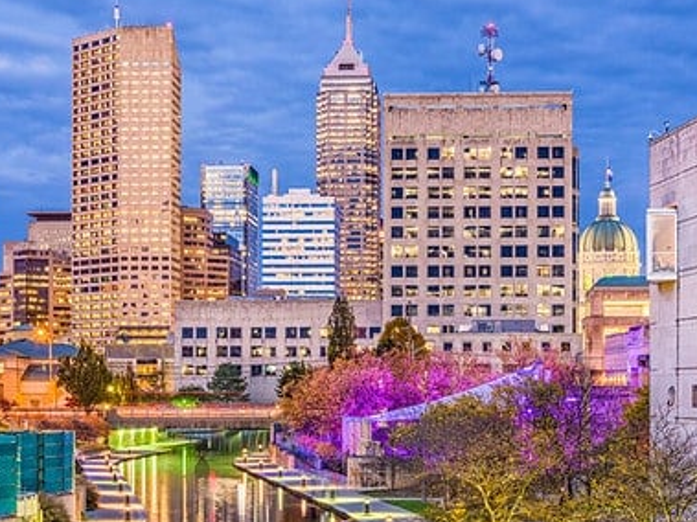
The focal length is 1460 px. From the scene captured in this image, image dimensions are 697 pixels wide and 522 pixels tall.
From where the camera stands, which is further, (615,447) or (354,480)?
(354,480)

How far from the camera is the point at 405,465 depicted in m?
75.5

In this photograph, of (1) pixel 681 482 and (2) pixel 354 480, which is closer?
(1) pixel 681 482

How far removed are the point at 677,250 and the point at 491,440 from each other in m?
9.83

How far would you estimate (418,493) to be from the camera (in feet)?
238

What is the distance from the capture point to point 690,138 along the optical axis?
51.9 metres

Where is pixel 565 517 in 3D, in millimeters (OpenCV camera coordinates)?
(6169, 7294, 41382)

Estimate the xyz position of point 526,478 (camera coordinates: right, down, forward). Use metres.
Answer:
(5.19, 6.34, 42.35)

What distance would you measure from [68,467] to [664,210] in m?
25.6

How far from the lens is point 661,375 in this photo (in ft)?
181

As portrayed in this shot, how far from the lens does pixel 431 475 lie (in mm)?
67419

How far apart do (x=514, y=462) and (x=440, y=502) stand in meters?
19.0

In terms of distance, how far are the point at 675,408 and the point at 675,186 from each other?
26.7 feet

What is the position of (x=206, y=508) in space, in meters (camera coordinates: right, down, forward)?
(-6.72, 11.74, 68.91)

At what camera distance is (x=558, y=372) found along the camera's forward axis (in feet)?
243

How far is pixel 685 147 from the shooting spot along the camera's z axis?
52.3m

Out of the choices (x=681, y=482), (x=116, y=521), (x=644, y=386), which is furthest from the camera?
(x=644, y=386)

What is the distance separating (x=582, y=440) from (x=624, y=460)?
1331 cm

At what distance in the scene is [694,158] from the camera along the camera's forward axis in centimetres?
5147

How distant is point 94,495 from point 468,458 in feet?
86.9

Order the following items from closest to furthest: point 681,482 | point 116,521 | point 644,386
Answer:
point 681,482 < point 116,521 < point 644,386

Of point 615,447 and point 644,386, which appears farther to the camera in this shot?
point 644,386

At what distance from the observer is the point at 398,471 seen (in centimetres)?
7608
